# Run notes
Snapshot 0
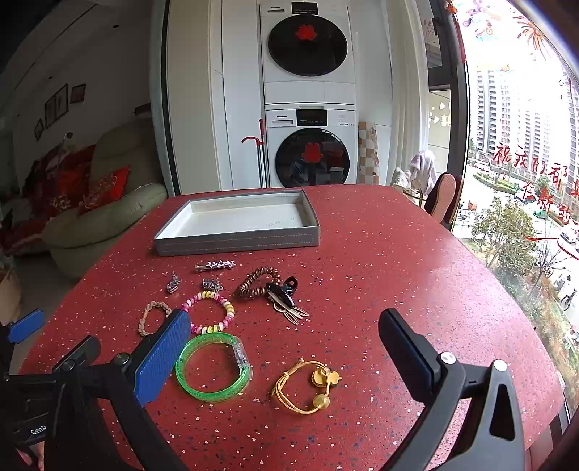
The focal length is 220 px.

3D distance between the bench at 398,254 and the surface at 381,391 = 9.5 inches.
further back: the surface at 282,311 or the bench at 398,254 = The bench at 398,254.
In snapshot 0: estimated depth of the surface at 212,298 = 10.5 inches.
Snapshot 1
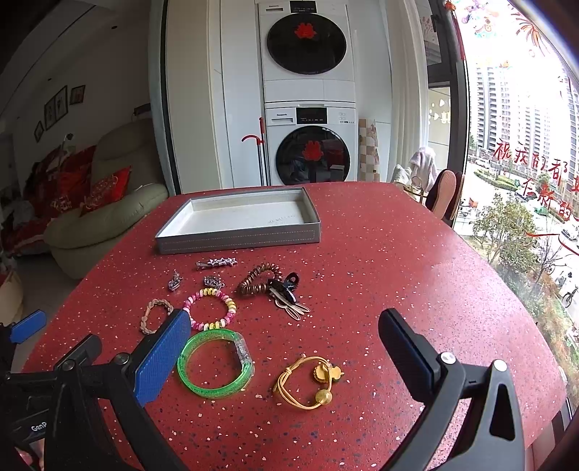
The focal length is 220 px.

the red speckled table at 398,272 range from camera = 11.4 inches.
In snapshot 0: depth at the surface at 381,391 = 6.0 inches.
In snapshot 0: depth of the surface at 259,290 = 10.3 inches.
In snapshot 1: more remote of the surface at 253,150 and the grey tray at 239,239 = The surface at 253,150.
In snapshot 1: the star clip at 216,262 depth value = 12.7 inches.
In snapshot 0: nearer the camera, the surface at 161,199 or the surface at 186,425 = The surface at 186,425.
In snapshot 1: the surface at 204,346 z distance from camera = 8.1 inches.
